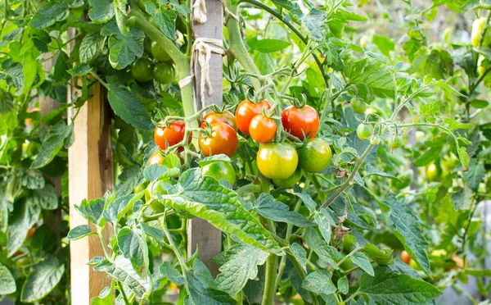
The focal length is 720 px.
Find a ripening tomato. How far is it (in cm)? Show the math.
Location: (277, 160)
Edges: (256, 158), (298, 161)
Size in the image = √((298 - 256)² + (161 - 158)²) = 42 px
Real size ≈ 5.4 cm
Distance from the camera = focal length × real size / size in the image = 720 × 5.4 / 42 = 92.6 cm
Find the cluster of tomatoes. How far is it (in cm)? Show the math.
Location: (263, 134)
Edges: (155, 130), (330, 148)
Size in the image = √((330 - 155)² + (148 - 130)²) = 176 px
Real size ≈ 23.1 cm
Distance from the camera = focal length × real size / size in the image = 720 × 23.1 / 176 = 94.5 cm
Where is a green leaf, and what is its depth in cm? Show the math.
Location: (219, 209)
Edges: (178, 184), (283, 252)
Size in the image = √((283 - 178)² + (252 - 184)²) = 125 px
Real size ≈ 14.0 cm
Distance from the camera = focal length × real size / size in the image = 720 × 14.0 / 125 = 80.6 cm
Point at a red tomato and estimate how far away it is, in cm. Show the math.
Location: (219, 141)
Edges: (200, 148), (236, 134)
Size in the image = √((236 - 200)² + (148 - 134)²) = 39 px
Real size ≈ 5.2 cm
Distance from the camera = focal length × real size / size in the image = 720 × 5.2 / 39 = 96.0 cm
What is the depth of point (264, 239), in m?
0.816
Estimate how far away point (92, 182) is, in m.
1.225
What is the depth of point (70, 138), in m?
1.205
